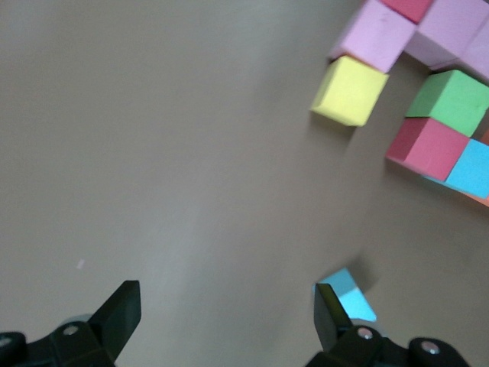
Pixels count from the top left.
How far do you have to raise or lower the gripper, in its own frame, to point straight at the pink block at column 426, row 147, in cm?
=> 9 cm up
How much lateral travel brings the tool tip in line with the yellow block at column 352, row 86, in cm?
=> 14 cm to the right
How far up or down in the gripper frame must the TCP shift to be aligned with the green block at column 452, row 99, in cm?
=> 15 cm up
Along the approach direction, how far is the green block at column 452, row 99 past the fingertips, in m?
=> 0.20 m
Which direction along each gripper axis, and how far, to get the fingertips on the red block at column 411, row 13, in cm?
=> 20 cm to the right, then 24 cm up, then 19 cm forward
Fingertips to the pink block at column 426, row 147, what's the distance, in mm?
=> 330 mm
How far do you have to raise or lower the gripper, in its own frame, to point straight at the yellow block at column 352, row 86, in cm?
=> 17 cm up
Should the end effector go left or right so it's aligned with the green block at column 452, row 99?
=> right
